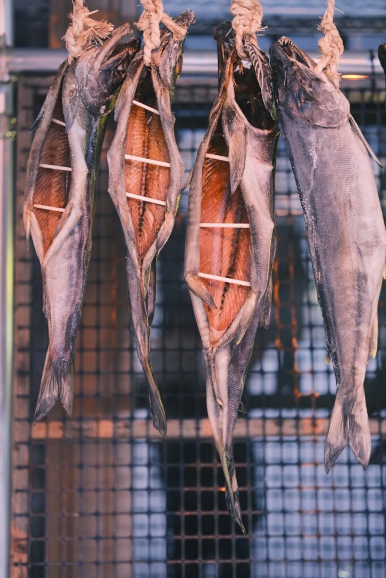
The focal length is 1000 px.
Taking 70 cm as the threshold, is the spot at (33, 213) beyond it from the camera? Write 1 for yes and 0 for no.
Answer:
1
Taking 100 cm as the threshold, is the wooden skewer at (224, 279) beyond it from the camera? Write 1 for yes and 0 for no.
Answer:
1
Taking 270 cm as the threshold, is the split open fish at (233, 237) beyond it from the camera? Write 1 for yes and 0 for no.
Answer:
0
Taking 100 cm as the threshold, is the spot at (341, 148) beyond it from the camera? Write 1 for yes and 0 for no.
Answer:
1
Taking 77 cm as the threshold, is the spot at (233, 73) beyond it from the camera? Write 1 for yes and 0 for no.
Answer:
1
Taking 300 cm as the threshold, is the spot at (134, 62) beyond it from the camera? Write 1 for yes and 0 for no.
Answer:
0
